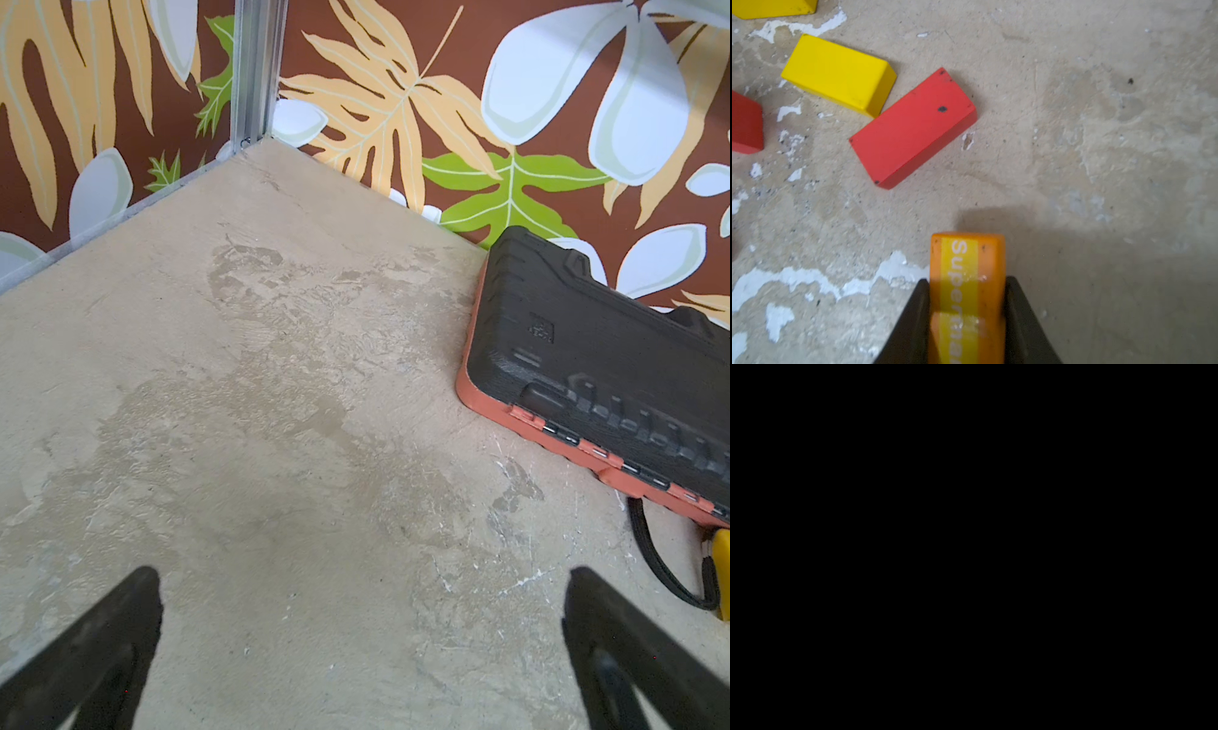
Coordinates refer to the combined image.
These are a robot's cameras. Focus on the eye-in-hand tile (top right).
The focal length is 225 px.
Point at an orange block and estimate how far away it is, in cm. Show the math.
Location: (967, 256)
Edge pixels: (930, 298), (1003, 300)
Span in the image = sqrt((1003 - 930)**2 + (300 - 298)**2) = 73 px
Actual span ~ 2.8 cm
Distance from the camera = focal length * actual span / span in the image = 225 * 2.8 / 73 = 8.6 cm
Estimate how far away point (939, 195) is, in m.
0.12
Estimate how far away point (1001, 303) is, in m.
0.08
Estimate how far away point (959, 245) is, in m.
0.09
